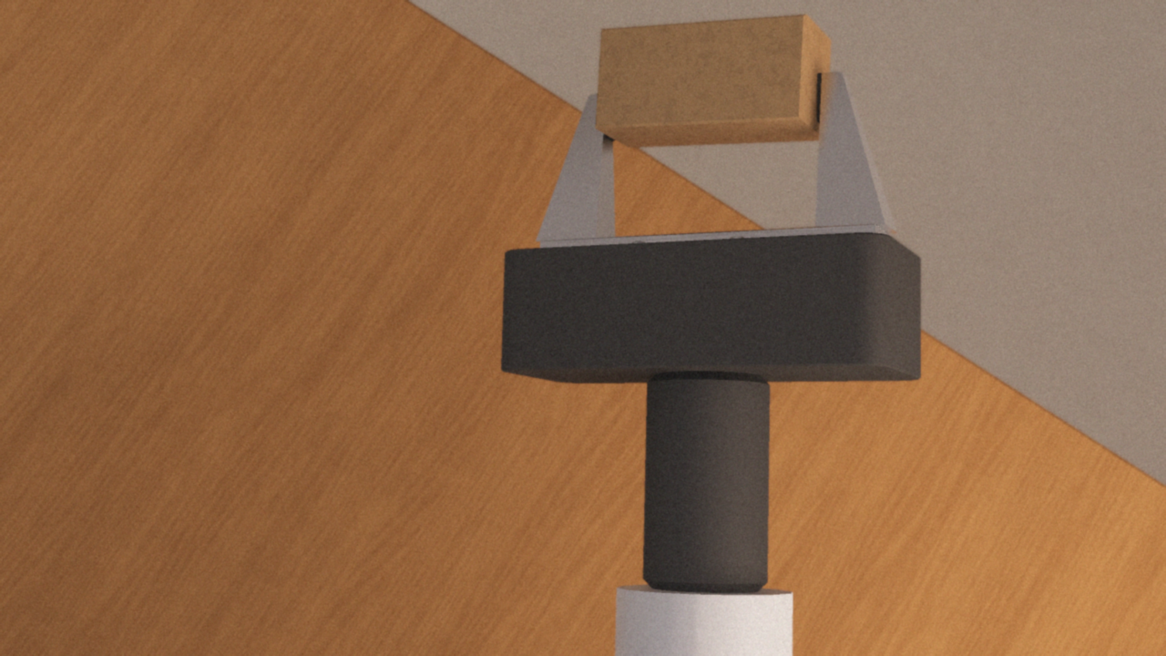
The spot at 578,103 vs the box near 711,82, which is nearer the lens? Answer in a sentence.

The box near 711,82 is the nearer one.

How far do you reckon the box near 711,82 is from the spot at 894,169? Use millimetres. Tell me briefly.

Approximately 1230 mm.

Distance of the spot at 753,128 relative to the spot at 560,257? Use millimetres. Answer in a sentence.

I get 77 mm.

I'd like the distance from the camera to the spot at 1152,365. Use millimetres. Tell me briefly.

Approximately 1683 mm.

